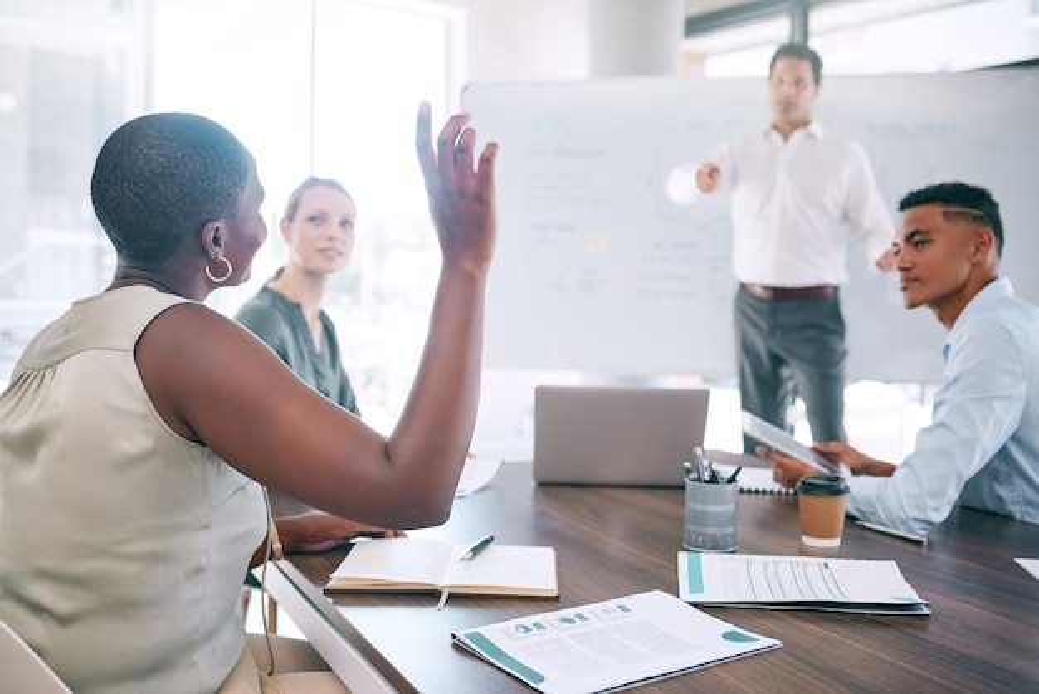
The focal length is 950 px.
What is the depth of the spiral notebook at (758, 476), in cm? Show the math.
Edges: (713, 465), (793, 492)
Actual size ≈ 17.9 cm
Size in pixels = sqrt((793 - 713)^2 + (492 - 465)^2) = 84 px
Distance = focal length * actual size / size in pixels = 950 * 17.9 / 84 = 202.4 cm
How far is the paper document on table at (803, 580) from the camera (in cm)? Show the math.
Edges: (677, 578), (913, 588)
Actual size ≈ 33.3 cm
Size in pixels = sqrt((913 - 677)^2 + (588 - 578)^2) = 236 px
Distance = focal length * actual size / size in pixels = 950 * 33.3 / 236 = 134.0 cm
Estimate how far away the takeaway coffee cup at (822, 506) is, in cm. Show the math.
Edges: (822, 473), (822, 549)
Actual size ≈ 12.4 cm
Size in pixels = 549 - 473 = 76 px
Distance = focal length * actual size / size in pixels = 950 * 12.4 / 76 = 155.0 cm
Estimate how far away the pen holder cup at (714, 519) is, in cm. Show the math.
Edges: (710, 482), (710, 552)
Actual size ≈ 11.1 cm
Size in pixels = 552 - 482 = 70 px
Distance = focal length * actual size / size in pixels = 950 * 11.1 / 70 = 150.6 cm
